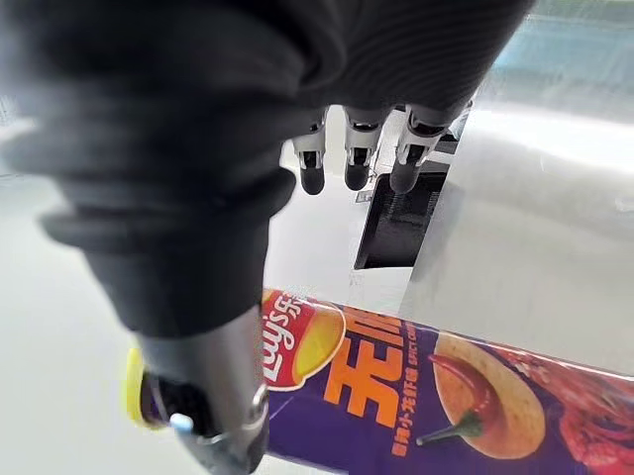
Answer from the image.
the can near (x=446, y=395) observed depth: 10.1 cm
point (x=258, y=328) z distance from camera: 7.5 cm
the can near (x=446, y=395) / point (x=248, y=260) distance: 8.4 cm
